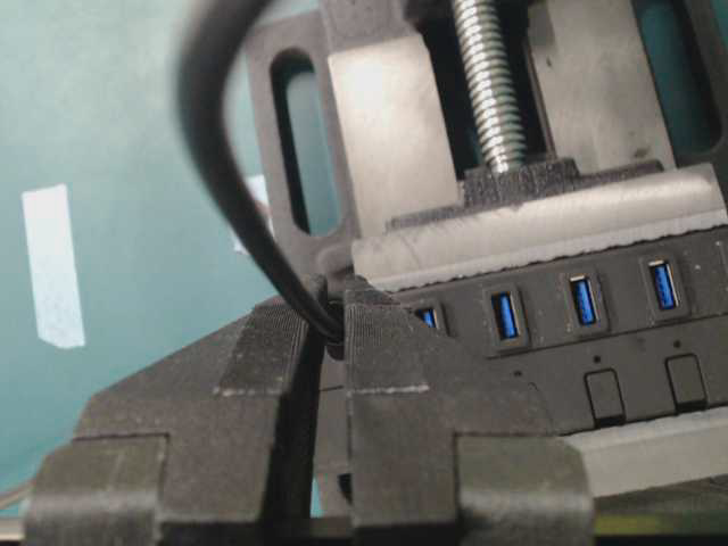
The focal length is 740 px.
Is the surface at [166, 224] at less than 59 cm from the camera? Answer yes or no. Yes
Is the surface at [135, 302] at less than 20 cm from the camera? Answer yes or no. No
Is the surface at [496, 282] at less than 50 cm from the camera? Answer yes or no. Yes
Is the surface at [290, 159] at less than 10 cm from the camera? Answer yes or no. No
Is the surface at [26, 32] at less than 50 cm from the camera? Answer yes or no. Yes
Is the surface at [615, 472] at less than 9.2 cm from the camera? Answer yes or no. No
